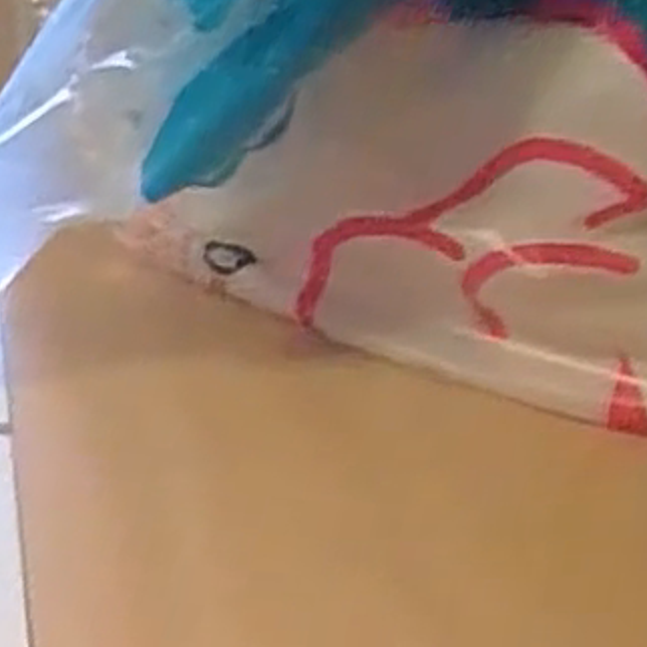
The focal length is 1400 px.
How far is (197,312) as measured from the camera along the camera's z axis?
65.3 cm

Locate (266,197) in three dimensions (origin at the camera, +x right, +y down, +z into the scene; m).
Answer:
(-0.026, -0.057, 0.634)

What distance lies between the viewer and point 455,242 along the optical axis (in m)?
0.574

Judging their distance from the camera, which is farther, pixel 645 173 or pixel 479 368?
pixel 479 368

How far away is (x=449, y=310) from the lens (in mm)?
601

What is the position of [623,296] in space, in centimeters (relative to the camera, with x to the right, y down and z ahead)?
(11.8, -1.1, 55.6)

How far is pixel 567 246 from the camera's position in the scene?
0.545 metres

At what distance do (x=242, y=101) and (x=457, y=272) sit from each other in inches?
4.74

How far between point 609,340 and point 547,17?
13.6 centimetres

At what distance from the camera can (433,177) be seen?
1.952ft

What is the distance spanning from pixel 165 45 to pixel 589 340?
0.701 ft

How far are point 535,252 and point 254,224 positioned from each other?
141 mm

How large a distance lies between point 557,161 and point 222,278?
0.177 meters

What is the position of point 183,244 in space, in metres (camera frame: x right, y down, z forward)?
(-0.065, -0.037, 0.648)

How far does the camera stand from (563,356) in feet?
1.921

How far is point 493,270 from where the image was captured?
22.49 inches

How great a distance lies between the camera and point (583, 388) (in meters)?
0.582

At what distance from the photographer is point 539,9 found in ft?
1.788

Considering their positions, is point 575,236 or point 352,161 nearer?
point 575,236

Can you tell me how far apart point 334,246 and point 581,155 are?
119 mm
